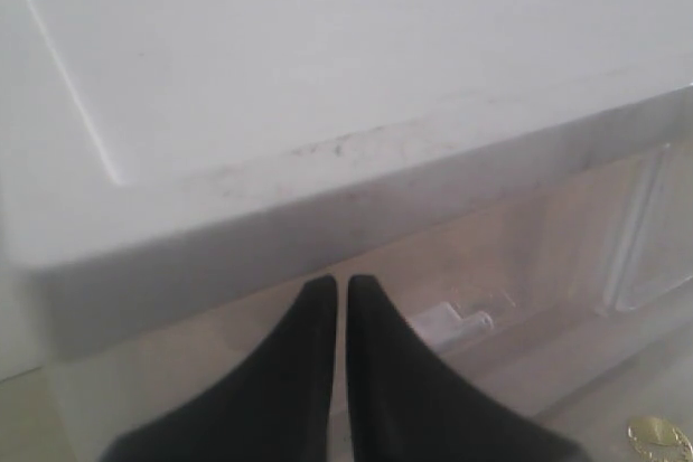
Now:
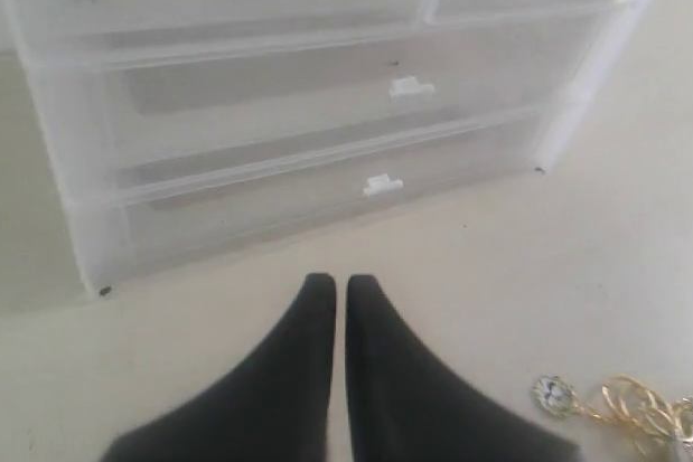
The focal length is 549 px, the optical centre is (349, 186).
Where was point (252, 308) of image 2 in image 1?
out of view
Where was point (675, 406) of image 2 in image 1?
out of view
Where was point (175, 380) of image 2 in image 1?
out of view
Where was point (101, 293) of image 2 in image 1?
out of view
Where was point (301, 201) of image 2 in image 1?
out of view
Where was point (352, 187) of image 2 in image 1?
out of view
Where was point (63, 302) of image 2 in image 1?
out of view
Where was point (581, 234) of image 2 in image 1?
out of view
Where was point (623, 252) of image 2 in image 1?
out of view
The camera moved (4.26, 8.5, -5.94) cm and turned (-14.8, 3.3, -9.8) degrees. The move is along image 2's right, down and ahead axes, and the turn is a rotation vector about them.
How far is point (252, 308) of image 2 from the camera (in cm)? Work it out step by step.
Match in image 1: out of view, so can't triangulate
Depth: about 31.4 cm
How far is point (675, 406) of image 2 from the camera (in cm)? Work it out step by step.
Match in image 1: out of view, so can't triangulate
Depth: about 31.0 cm
